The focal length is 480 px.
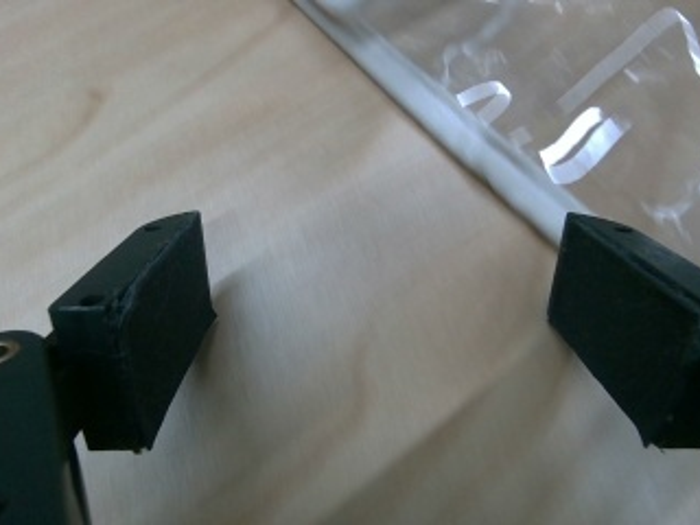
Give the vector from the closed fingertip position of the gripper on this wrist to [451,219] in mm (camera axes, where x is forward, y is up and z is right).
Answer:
(7, 6, 19)

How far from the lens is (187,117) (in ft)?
0.419

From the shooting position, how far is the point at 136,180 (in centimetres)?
11.9

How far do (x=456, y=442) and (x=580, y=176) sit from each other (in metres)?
0.072

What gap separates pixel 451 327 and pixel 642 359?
0.040 metres

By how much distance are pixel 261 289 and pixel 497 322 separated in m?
0.053

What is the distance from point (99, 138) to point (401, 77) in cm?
8.3

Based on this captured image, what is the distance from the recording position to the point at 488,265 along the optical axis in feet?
0.359

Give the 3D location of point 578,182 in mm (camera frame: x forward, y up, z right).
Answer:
(117, 20, 57)

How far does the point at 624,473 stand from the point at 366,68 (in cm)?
11.5

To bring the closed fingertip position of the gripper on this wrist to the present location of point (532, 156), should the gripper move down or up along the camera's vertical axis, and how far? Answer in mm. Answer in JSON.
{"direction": "up", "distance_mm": 23}

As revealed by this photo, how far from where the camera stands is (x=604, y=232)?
7.8 centimetres

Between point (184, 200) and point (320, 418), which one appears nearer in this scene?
point (320, 418)

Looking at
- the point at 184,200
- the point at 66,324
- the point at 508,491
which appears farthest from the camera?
the point at 184,200

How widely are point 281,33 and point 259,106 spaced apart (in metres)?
0.028

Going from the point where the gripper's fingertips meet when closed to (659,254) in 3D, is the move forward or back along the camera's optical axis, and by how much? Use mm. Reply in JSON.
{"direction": "back", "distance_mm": 37}

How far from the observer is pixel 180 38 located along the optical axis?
14.0 centimetres

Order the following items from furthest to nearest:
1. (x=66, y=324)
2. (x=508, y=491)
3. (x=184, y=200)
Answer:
(x=184, y=200) > (x=508, y=491) > (x=66, y=324)

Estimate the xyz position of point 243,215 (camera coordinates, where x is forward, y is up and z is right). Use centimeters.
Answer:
(11.5, 1.1, -2.6)

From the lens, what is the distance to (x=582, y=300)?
0.269 ft

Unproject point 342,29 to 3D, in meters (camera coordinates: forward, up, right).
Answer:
(0.139, 0.069, -0.002)

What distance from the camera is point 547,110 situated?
127 mm

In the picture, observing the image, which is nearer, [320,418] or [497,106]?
[320,418]

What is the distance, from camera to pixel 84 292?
64 mm

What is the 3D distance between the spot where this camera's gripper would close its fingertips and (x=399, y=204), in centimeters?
1.4

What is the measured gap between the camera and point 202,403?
0.097m

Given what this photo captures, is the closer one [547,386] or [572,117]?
[547,386]
